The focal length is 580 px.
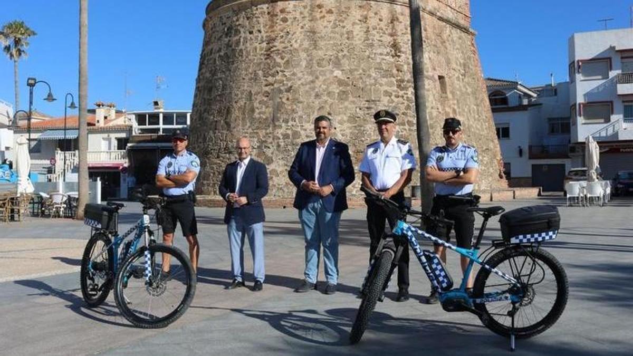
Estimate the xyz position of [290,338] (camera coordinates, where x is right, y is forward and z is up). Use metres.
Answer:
(-0.19, 4.27, -1.19)

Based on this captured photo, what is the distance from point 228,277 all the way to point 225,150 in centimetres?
1454

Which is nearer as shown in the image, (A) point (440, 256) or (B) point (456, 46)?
(A) point (440, 256)

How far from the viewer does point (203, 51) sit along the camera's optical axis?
23641mm

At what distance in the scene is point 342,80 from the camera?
20.1m

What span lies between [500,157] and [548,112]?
18695 mm

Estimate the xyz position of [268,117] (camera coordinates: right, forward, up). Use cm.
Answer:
(-171, 2044, 214)

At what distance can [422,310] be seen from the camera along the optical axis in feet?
16.6

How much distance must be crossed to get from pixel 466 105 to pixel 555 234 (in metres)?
20.9

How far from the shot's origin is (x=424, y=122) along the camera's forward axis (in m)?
10.6

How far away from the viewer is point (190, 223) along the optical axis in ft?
20.3

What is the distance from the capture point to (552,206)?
4.35 m

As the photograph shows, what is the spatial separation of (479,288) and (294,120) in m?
16.3

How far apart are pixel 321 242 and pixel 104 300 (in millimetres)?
2238

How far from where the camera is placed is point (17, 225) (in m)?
14.5

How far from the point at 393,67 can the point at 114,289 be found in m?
17.4

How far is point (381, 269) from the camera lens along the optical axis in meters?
4.18

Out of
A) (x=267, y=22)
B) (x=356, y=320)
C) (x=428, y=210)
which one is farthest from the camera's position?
(x=267, y=22)

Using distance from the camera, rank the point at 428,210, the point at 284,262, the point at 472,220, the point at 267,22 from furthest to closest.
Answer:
the point at 267,22 → the point at 428,210 → the point at 284,262 → the point at 472,220

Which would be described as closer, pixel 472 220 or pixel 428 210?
pixel 472 220

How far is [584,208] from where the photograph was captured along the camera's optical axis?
1898cm

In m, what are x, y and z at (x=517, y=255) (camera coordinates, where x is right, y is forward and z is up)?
(1.46, 4.20, -0.56)

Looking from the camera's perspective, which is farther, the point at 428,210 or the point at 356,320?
the point at 428,210
